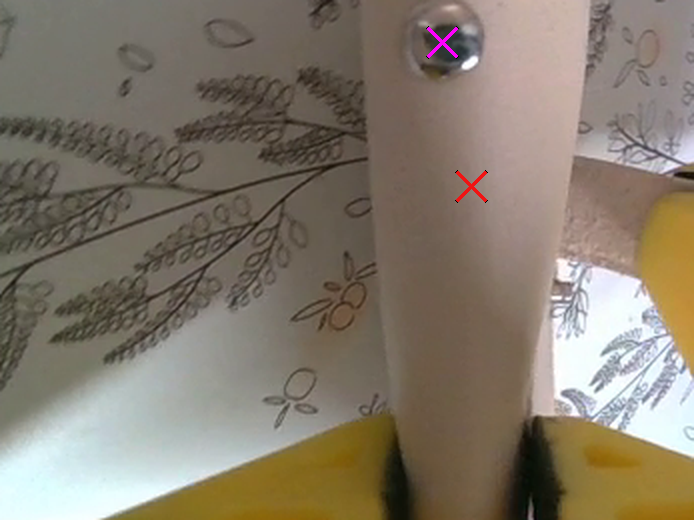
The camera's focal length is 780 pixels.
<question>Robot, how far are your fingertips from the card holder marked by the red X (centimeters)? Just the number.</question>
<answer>4.0</answer>
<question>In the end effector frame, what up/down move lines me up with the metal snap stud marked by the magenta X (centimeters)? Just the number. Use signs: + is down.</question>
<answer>-5.3</answer>
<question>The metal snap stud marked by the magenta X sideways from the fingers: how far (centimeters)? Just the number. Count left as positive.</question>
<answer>0.3</answer>
